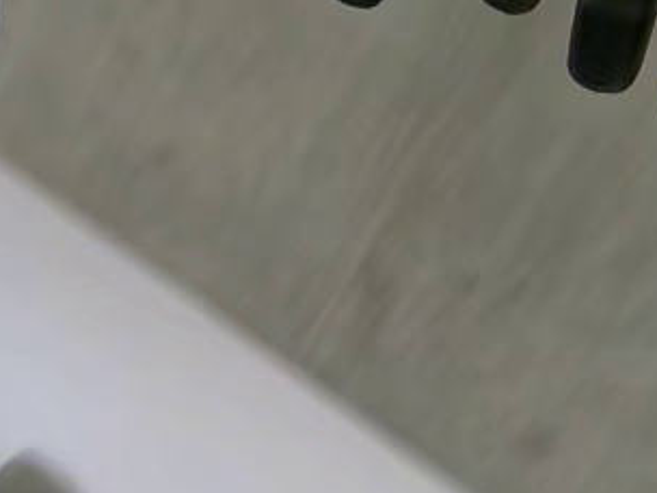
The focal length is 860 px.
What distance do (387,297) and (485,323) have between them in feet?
0.281

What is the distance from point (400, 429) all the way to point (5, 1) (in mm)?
581

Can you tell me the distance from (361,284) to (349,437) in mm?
132

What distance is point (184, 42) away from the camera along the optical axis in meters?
0.793

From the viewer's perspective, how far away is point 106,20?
0.829 meters

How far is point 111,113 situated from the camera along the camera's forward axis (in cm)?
83.0

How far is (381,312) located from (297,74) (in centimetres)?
21.6

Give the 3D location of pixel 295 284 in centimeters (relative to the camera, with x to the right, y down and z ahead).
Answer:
(-2.9, 3.4, 75.5)

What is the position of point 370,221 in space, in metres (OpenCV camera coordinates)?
(0.036, -0.020, 0.724)

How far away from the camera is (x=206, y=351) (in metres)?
0.710

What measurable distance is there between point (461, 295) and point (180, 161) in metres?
0.291

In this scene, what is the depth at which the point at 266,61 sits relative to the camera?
75.9 cm

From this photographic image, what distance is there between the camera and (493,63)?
67.7cm

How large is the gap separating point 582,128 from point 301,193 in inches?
9.44

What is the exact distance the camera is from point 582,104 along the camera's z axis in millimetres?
650

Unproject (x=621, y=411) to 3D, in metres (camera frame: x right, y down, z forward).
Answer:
(0.225, 0.127, 0.643)

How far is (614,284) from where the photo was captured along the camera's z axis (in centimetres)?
64.3

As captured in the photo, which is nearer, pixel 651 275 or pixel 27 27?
pixel 651 275

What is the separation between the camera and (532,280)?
66.9 centimetres
